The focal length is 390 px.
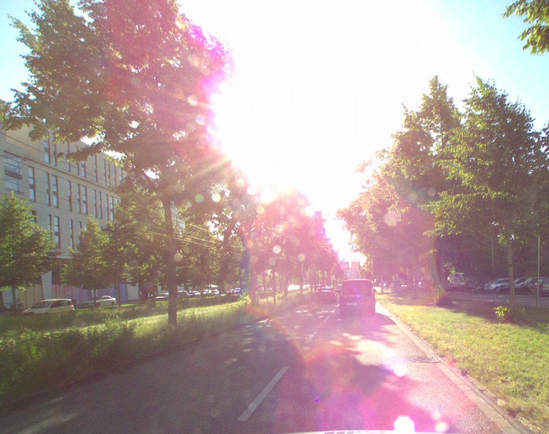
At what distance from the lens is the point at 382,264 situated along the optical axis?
46.4 metres

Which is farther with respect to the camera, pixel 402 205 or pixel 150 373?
pixel 402 205

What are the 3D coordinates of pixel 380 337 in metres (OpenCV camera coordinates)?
(3.02, 3.35, 10.45)

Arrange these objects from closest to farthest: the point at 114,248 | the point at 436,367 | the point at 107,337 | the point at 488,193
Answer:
the point at 436,367, the point at 107,337, the point at 488,193, the point at 114,248

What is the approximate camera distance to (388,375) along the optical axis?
5943mm

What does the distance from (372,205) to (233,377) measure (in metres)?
25.6

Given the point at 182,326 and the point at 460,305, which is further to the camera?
the point at 460,305

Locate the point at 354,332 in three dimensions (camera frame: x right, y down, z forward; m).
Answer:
(2.54, 3.58, 11.78)

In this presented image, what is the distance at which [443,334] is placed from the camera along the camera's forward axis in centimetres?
923

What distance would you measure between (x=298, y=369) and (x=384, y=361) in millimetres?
1719

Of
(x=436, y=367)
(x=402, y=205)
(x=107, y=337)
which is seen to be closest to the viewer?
(x=436, y=367)

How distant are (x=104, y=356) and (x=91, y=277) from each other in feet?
134

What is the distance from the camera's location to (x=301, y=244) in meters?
34.4

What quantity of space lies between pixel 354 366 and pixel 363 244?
161 feet

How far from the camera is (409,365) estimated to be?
667 cm

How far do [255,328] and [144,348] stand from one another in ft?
20.1

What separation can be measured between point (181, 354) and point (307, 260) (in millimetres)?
35975

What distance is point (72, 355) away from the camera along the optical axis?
22.9ft

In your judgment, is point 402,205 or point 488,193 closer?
point 488,193

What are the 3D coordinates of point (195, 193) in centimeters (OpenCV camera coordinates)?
(-255, -73, 1463)

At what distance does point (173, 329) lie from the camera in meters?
11.9

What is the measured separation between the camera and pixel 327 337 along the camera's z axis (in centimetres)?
1098

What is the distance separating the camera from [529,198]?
9.43 m
